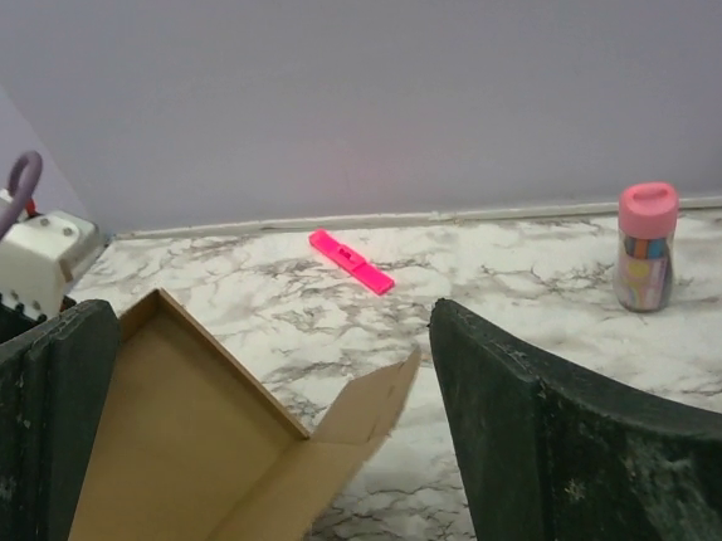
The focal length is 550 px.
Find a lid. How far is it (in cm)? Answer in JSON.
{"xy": [648, 200], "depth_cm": 44.7}
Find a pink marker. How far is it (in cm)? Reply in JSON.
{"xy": [344, 257], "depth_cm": 71.2}
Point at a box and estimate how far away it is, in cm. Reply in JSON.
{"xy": [203, 428], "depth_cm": 46.9}
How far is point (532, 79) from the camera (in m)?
0.58
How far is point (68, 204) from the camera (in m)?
0.97
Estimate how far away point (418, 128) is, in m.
0.67
